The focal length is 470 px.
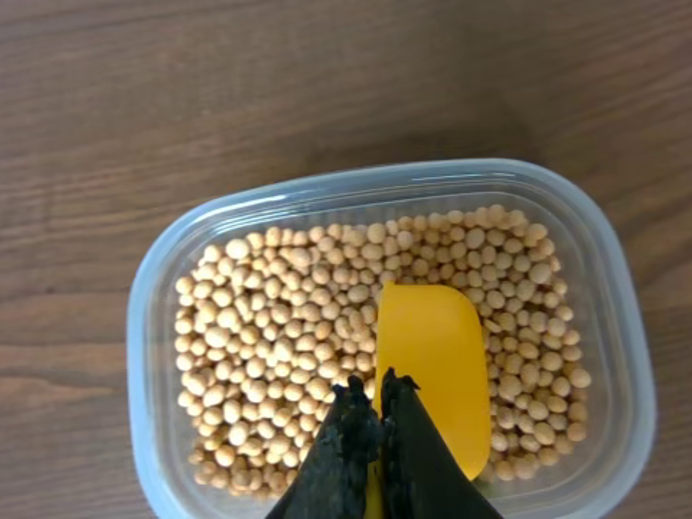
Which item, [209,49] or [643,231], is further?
[209,49]

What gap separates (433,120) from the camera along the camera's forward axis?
0.232 meters

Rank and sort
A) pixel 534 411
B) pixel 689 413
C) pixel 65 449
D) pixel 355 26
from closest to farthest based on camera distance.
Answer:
pixel 534 411
pixel 689 413
pixel 65 449
pixel 355 26

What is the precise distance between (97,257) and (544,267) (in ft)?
0.681

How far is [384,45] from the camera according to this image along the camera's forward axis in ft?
0.795

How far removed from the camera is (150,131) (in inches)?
9.70

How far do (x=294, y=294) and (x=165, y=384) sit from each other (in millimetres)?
52

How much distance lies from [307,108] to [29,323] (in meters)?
0.174

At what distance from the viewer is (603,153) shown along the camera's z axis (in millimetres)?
221

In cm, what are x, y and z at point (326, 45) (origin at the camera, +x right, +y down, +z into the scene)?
(-1.0, -11.3, 24.5)

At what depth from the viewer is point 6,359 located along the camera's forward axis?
23.2cm

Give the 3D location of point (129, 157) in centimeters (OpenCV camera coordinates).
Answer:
(-11.2, -5.3, 24.5)

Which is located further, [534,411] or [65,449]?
[65,449]

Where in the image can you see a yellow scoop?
(434, 366)

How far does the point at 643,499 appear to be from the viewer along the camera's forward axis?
0.193 meters

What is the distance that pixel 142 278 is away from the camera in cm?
15.5

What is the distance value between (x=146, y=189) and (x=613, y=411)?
225 millimetres

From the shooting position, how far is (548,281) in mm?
161
